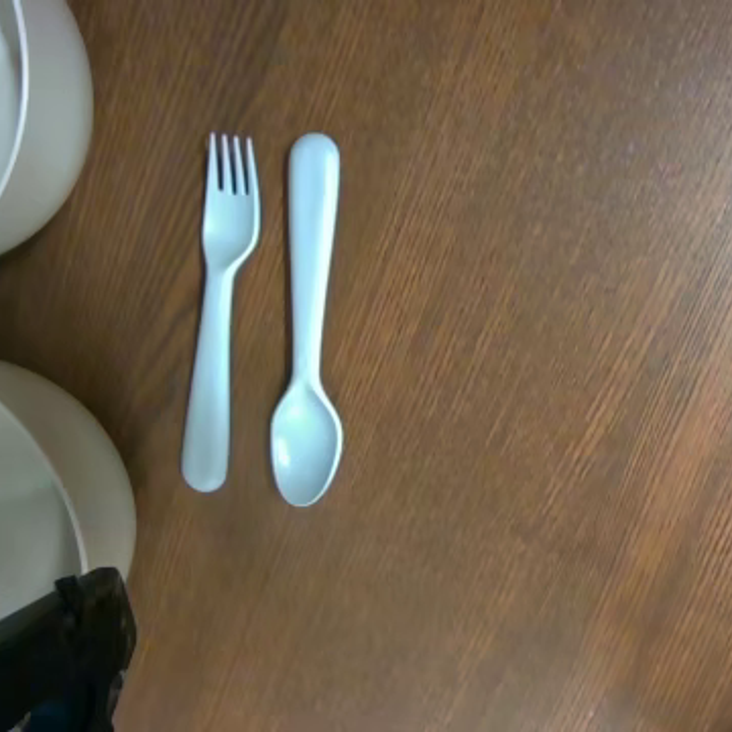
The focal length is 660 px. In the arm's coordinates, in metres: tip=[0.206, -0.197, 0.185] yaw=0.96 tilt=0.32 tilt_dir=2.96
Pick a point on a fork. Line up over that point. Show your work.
Fork: at (230, 230)
Spot straight below the gripper: (511, 381)
Error right in the picture ≈ -0.123 m
Error up in the picture ≈ 0.064 m
Picture right, in the arm's axes = (cos(yaw), sin(yaw)) = (cos(0.96), sin(0.96)) = (0.574, 0.819)
Picture up, in the arm's axes = (-sin(yaw), cos(yaw)) = (-0.819, 0.574)
Move = error right * picture right + error up * picture up = -0.123 * (0.574, 0.819) + 0.064 * (-0.819, 0.574) = (-0.123, -0.064) m
New position = tip + move = (0.206, -0.197) + (-0.123, -0.064) = (0.083, -0.261) m
Length of the move = sqrt((-0.123)^2 + (-0.064)^2) = 0.139 m
Already lined up (within 0.02 m)? 0.139 >= 0.02, so no
